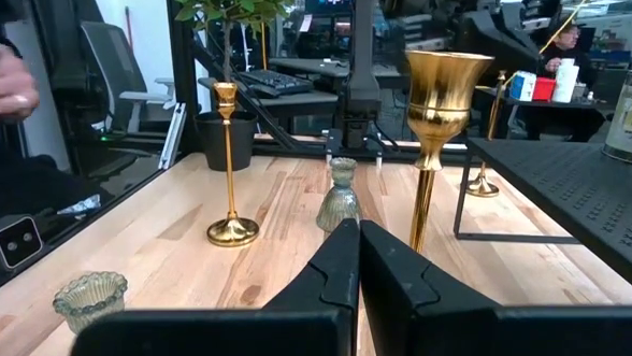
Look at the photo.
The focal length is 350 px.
Operator: From where the camera stands, is the point at [227, 134] or the point at [621, 14] closer?
Robot: point at [227, 134]
Operator: dist the point at [621, 14] to the point at [3, 171] (millimetres)? No need to be exact. Number only.
Robot: 4097
Operator: Quick one: the point at [210, 105] or the point at [120, 53], which is farther out from the camera?
Robot: point at [120, 53]
Operator: Tell me if the point at [74, 117] is farther away than the point at [3, 171].
Robot: yes
